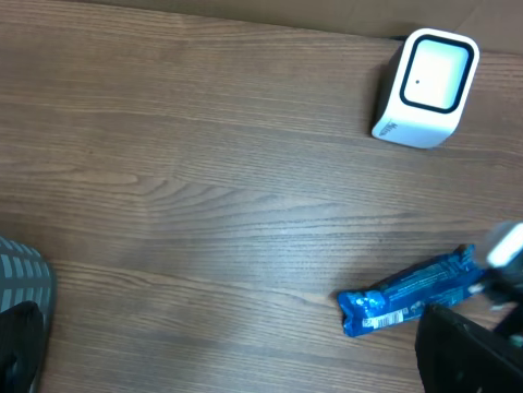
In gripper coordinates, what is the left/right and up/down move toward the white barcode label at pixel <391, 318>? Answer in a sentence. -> The in-plane displacement from the gripper axis to the white barcode label at pixel <391, 318> amounts to 19.4 cm to the right and 23.5 cm down.
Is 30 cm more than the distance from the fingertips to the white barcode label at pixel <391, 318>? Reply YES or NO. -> NO.
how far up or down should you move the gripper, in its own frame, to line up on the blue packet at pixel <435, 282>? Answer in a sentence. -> In the gripper's own frame, the vertical correction needed to align with the blue packet at pixel <435, 282> is 20.2 cm down.
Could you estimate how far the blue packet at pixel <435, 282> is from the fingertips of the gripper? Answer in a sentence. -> Measured from the fingertips, the blue packet at pixel <435, 282> is 41.4 cm away.
